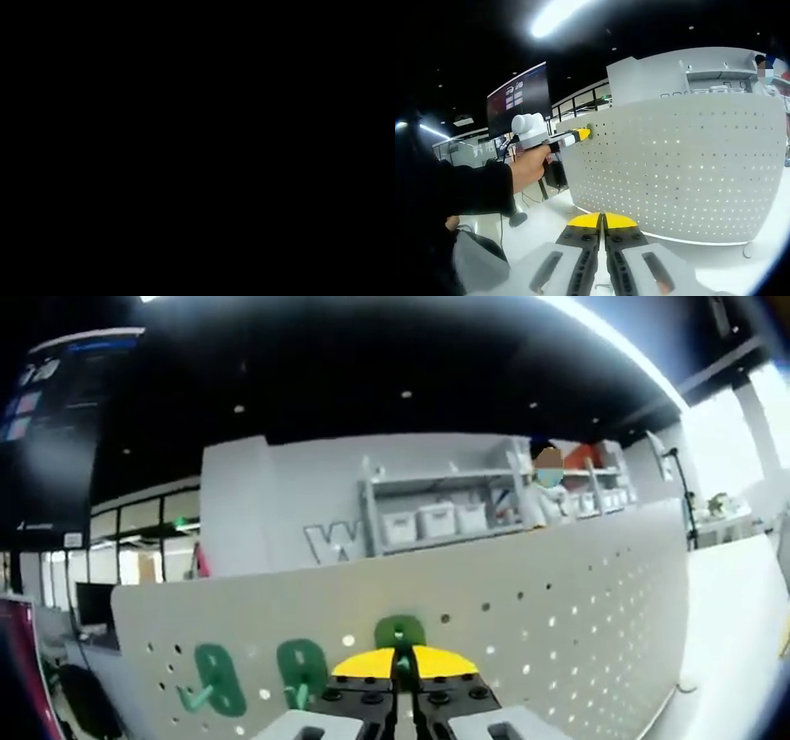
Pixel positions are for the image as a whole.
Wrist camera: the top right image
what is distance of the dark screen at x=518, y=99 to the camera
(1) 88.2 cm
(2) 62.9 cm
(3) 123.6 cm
2
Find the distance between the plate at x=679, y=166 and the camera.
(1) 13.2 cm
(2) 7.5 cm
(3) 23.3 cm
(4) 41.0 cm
3
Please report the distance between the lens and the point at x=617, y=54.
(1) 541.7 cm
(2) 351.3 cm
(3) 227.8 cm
3
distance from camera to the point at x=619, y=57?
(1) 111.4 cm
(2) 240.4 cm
2
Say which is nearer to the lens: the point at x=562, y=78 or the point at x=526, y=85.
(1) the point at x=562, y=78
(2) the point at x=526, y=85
2
